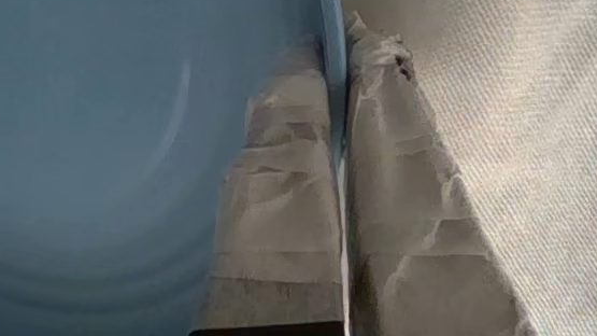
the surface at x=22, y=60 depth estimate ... 7.1 in
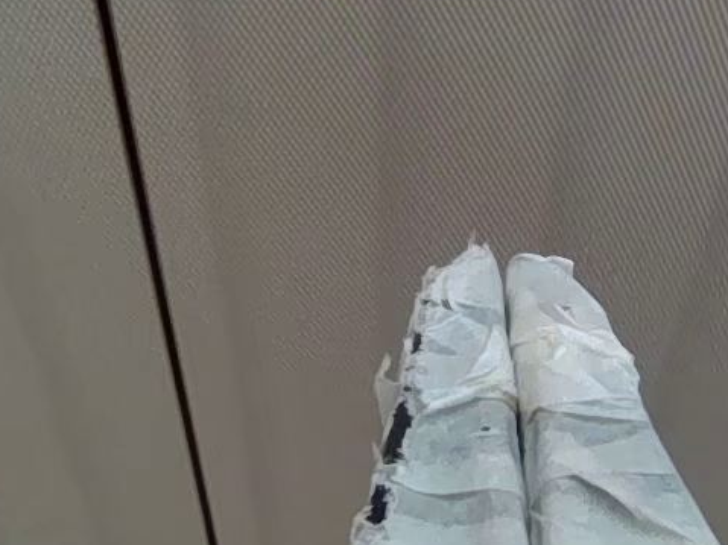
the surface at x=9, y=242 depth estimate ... 14.8 in
